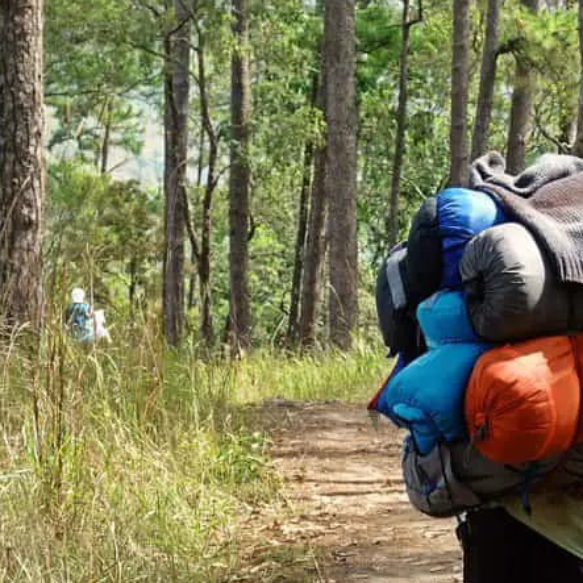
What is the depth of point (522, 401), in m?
6.559
